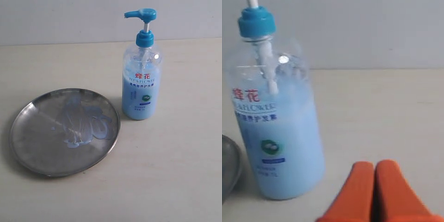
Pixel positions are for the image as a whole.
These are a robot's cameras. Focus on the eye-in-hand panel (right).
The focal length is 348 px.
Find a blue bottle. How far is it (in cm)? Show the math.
Location: (275, 140)
Opposite edges: (230, 88), (308, 69)
Size in pixels = √((308 - 230)² + (88 - 69)²) = 80 px
Actual size ≈ 8.2 cm
Depth = focal length × actual size / size in pixels = 348 × 8.2 / 80 = 35.7 cm
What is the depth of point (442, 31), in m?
0.655
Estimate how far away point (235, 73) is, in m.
0.347
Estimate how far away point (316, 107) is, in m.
0.605
